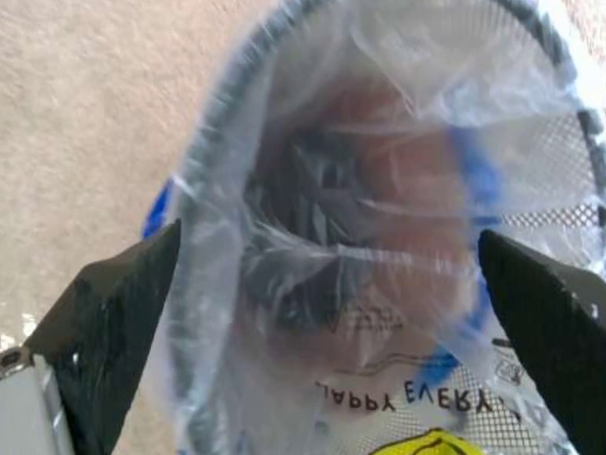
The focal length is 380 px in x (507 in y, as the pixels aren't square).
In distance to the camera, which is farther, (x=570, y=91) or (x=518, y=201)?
(x=518, y=201)

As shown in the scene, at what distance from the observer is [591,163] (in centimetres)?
19.7

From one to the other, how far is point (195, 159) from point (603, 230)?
20.8 cm

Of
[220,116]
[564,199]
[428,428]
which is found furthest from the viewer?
[428,428]

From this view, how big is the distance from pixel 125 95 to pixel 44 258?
0.142 m

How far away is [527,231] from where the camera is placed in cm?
23.7

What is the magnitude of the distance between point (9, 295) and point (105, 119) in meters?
0.155

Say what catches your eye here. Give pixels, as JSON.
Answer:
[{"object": "bin", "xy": [410, 165]}]

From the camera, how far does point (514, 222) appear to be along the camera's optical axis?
0.246m

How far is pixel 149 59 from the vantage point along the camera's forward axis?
38.0 cm

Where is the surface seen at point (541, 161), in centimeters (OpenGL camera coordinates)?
(13.5, 2.8, -21.8)

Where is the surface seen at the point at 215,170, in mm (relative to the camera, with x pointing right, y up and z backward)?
(-40, 20, -175)

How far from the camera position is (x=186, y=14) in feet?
1.265

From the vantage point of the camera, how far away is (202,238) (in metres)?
0.176

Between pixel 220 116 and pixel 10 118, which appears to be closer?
pixel 220 116

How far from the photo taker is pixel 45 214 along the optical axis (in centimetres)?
36.5

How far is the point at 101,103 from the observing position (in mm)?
372

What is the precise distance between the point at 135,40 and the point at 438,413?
367 mm
